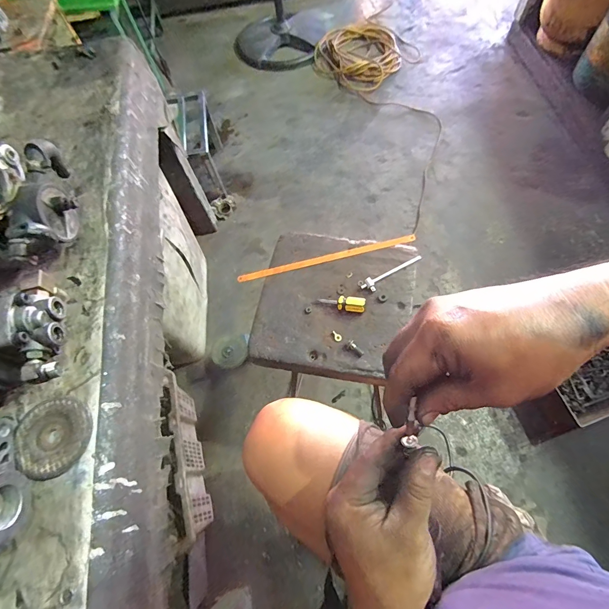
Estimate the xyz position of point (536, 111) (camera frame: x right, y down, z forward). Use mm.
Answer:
(963, -797, 1441)

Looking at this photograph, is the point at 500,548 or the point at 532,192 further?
the point at 532,192

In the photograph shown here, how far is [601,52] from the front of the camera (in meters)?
1.23

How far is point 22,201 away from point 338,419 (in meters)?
0.49

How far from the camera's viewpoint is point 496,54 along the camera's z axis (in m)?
1.61

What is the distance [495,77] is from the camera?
1.52 m

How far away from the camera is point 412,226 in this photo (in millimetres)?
1235

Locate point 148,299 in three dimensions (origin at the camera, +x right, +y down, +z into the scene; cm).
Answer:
(-25.8, -0.7, 60.5)

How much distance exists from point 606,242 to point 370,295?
1140 mm

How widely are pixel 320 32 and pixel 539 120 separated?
3.640ft

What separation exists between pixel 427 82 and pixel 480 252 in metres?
0.91

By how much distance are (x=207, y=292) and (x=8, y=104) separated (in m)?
0.60

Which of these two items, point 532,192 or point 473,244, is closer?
point 473,244

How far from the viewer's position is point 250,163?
1439 millimetres

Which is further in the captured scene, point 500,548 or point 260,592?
point 260,592

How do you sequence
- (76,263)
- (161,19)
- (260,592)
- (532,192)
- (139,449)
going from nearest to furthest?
(139,449), (76,263), (260,592), (532,192), (161,19)

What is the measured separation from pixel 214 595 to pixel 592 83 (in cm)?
205.7

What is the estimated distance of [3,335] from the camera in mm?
393

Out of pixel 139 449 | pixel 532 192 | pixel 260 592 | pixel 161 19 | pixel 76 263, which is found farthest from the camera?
pixel 161 19

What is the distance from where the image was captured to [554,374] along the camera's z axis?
192 millimetres

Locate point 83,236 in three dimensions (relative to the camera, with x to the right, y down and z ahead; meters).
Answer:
(-0.346, -0.104, 0.582)

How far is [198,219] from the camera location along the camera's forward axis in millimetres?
1220

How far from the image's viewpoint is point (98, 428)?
44.2 cm
